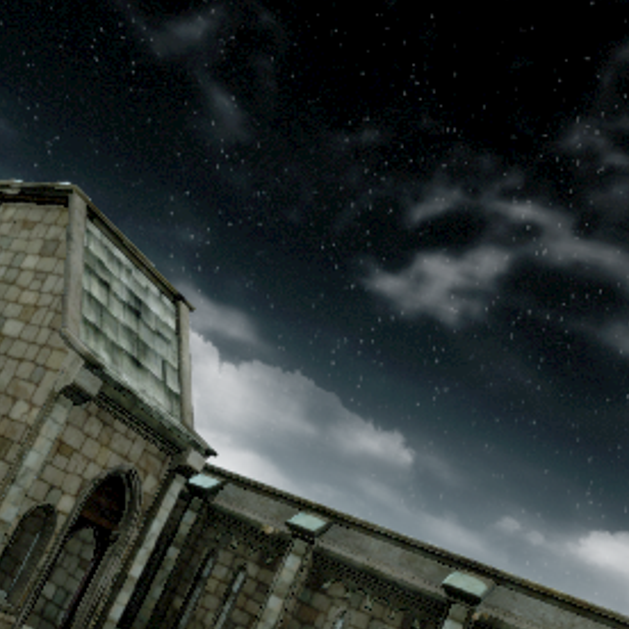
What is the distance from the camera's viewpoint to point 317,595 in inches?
647

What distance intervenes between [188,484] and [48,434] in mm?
7360

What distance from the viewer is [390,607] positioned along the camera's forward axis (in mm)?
15746

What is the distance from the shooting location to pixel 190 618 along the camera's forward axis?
17.1 meters

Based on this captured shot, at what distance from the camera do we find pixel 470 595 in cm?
1468

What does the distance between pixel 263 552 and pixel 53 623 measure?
5439mm

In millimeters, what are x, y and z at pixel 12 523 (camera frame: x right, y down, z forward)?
(-5043, 3515, 11194)

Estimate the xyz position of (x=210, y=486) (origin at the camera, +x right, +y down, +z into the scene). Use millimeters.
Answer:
(-2715, 4469, 18185)

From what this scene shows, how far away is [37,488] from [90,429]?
1432 mm

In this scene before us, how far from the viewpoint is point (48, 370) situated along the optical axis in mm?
11939

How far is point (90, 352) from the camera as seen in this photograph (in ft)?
39.0

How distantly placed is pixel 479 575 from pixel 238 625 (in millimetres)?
5594

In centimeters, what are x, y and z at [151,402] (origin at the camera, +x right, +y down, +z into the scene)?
(-325, 177, 1390)

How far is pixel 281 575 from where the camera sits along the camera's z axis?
1656 cm

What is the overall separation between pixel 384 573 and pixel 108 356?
766 centimetres

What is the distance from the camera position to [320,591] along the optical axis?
1649 cm

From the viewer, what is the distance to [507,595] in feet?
49.7

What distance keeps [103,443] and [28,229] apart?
482cm
